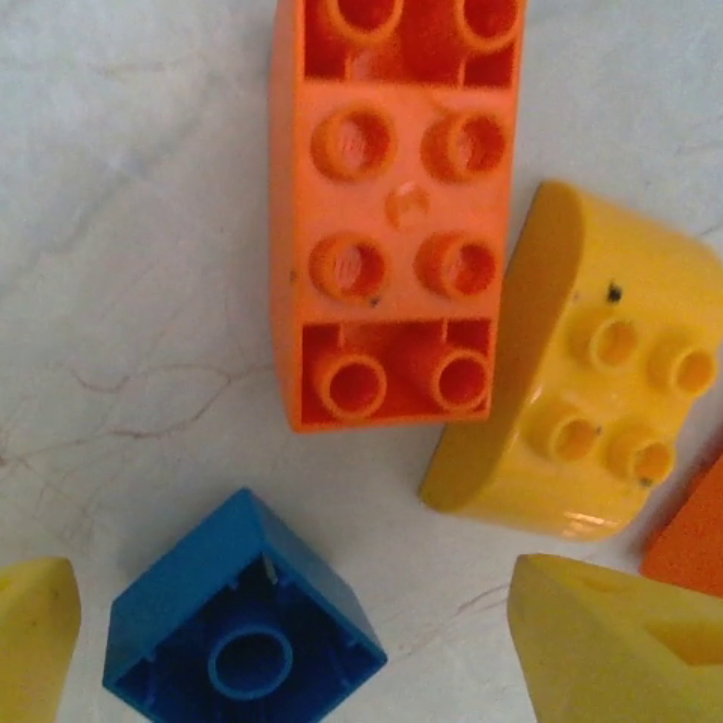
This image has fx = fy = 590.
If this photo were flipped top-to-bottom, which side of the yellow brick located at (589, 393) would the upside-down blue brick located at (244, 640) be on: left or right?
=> left
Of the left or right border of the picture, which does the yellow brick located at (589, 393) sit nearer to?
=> right
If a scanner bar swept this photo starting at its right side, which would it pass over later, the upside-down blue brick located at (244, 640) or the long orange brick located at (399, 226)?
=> the upside-down blue brick
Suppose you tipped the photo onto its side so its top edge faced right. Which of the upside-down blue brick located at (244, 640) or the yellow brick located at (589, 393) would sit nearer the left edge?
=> the upside-down blue brick
